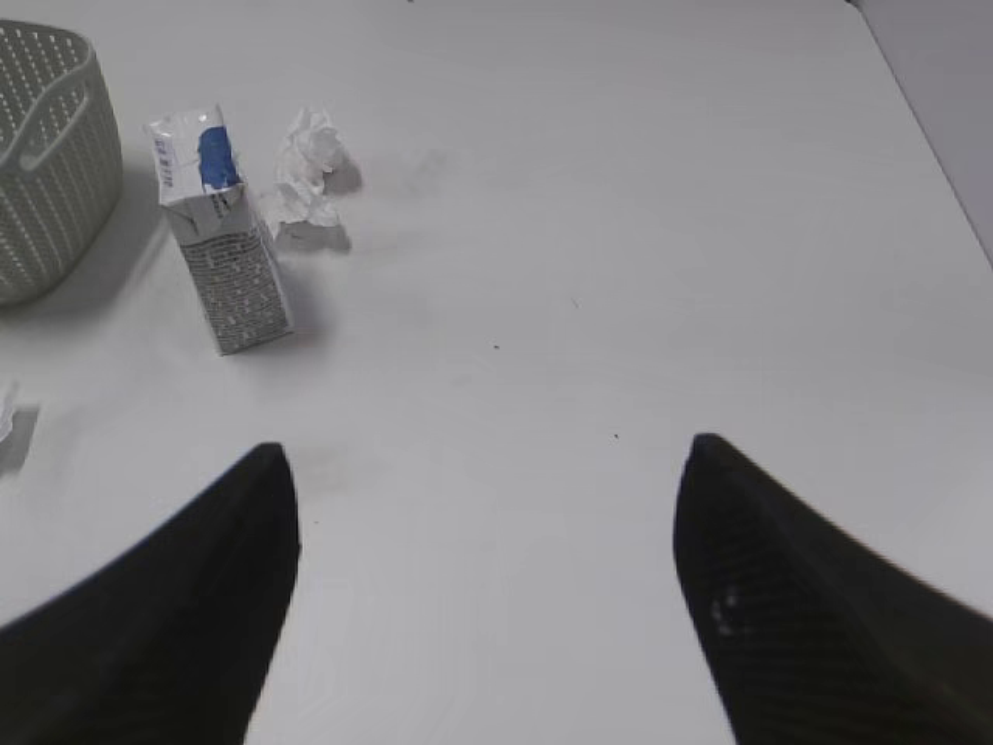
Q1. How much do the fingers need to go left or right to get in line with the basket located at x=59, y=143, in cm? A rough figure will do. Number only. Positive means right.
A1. -21

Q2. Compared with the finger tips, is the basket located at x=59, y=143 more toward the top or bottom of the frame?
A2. Top

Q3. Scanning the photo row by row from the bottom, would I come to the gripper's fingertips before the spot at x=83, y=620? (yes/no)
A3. No

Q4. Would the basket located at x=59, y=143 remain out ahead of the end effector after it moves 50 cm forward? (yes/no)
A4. No

